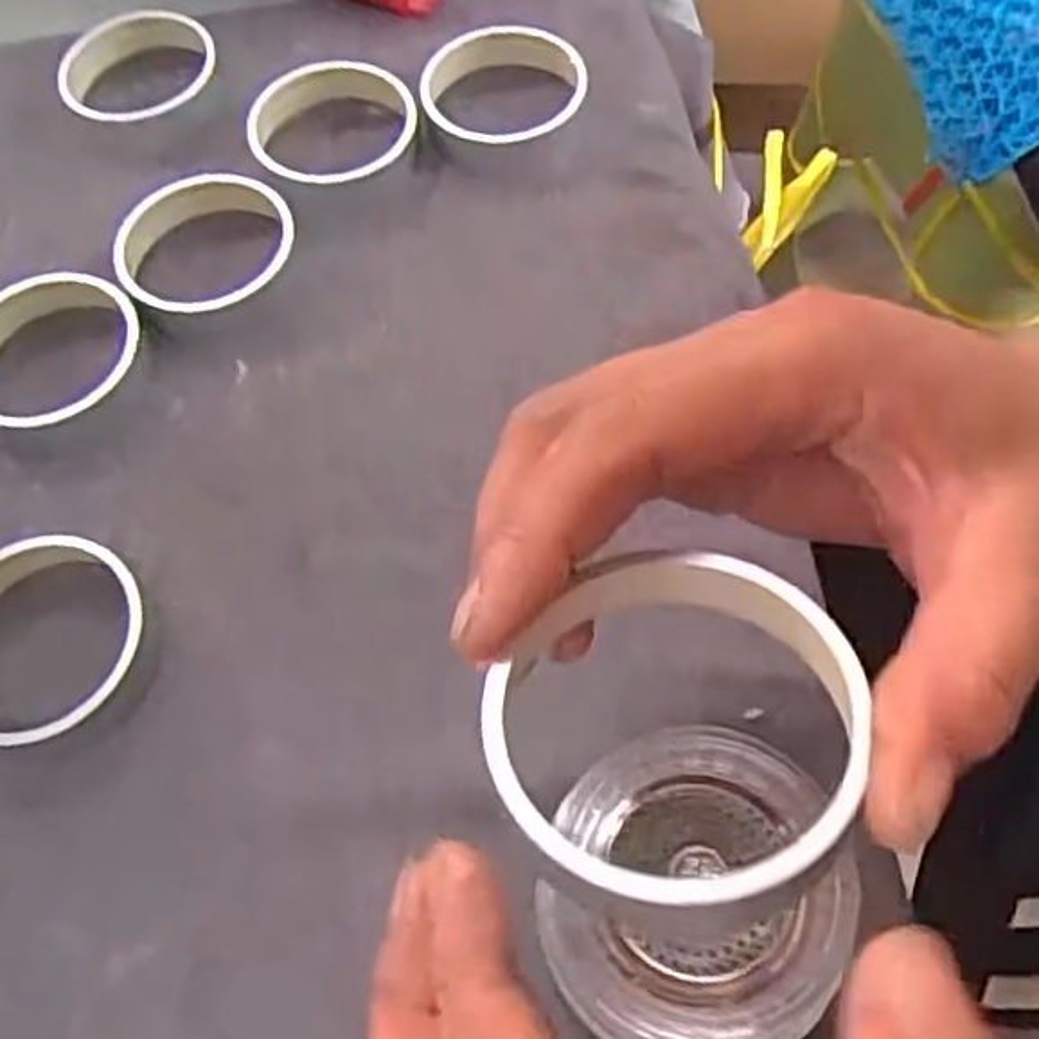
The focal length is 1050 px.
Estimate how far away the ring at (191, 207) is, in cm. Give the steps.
Edge pixels: (113, 241), (294, 241)
Real size ≈ 6.5 cm
Size in pixels = 294 - 113 = 181 px
Depth = focal length * real size / size in pixels = 1050 * 6.5 / 181 = 37.7 cm
